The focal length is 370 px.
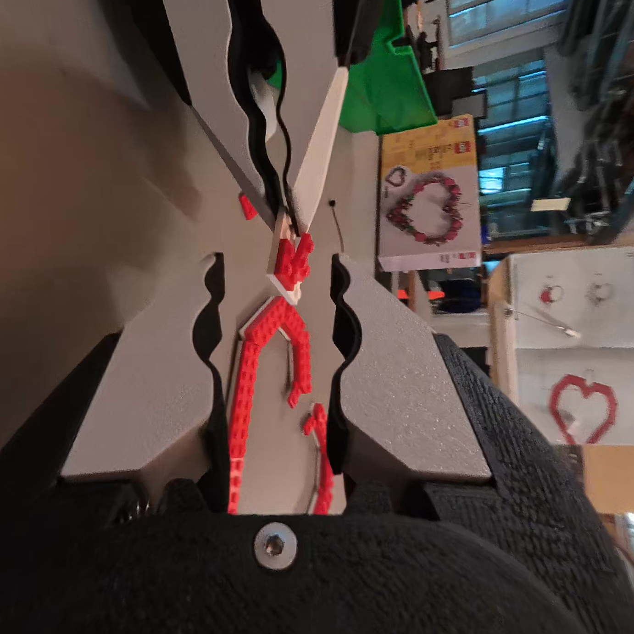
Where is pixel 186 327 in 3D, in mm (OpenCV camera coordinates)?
(-34, 2, 93)

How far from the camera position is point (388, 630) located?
47 millimetres

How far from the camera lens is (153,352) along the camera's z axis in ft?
0.281

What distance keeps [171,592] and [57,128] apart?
0.146m

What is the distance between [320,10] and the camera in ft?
0.376

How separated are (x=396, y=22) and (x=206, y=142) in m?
0.124

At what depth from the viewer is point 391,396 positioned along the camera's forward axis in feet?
0.263

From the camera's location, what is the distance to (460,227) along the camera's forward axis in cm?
54.4

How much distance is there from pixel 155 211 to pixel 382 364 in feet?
0.431

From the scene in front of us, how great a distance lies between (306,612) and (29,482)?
4.9 centimetres

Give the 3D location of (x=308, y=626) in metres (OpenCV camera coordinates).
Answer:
(-0.001, 0.036, 0.046)

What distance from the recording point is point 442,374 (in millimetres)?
86

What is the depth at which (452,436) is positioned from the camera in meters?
0.074

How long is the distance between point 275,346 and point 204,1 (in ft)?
0.654

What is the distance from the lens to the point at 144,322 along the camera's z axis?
0.309ft

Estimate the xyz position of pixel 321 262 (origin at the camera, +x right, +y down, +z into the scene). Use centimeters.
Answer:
(0.4, -5.4, 36.0)

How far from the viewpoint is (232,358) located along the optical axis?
21.9cm
